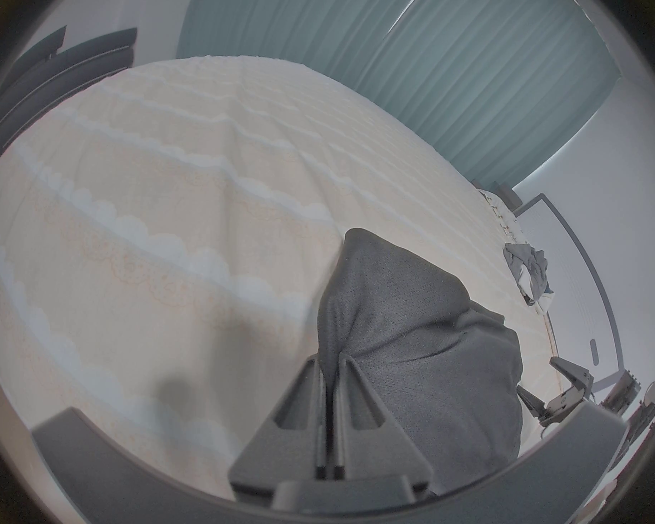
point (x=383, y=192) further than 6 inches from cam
Yep.
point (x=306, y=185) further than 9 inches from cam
Nope.
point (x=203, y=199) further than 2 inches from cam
Yep.
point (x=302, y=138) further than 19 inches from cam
Nope.
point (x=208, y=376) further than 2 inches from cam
Yep.
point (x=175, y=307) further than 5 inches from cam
Nope.
